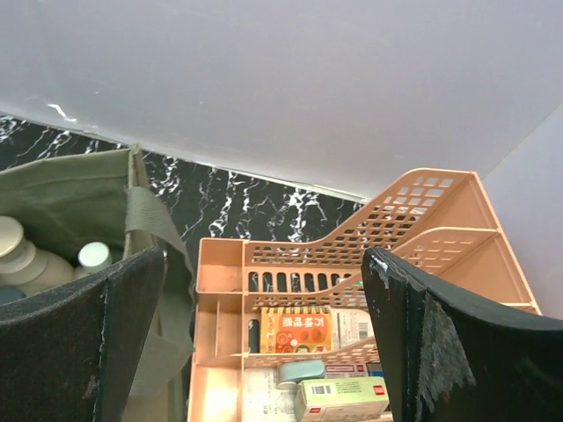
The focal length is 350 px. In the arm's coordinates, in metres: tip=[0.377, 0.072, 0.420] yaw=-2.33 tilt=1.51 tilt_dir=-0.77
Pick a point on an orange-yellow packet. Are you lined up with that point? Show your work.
Orange-yellow packet: pixel (295, 329)
Going straight down, the gripper lands at: (228, 396)
Gap right in the picture ≈ 0.089 m
Gap up in the picture ≈ 0.085 m
Picture right, in the arm's axes = (cos(yaw), sin(yaw)) = (cos(-2.33), sin(-2.33)) = (-0.688, -0.725)
Picture up, in the arm's axes = (-sin(yaw), cos(yaw)) = (0.725, -0.688)
Move = gap right × picture right + gap up × picture up = 0.089 × (-0.688, -0.725) + 0.085 × (0.725, -0.688) = (0.000, -0.123) m
Goal = tip + move = (0.377, 0.072) + (0.000, -0.123) = (0.377, -0.051) m
Distance to move = √(0.000² + (-0.123)²) = 0.123 m
Lined up (within 0.02 m)? 0.123 ≥ 0.02, so no
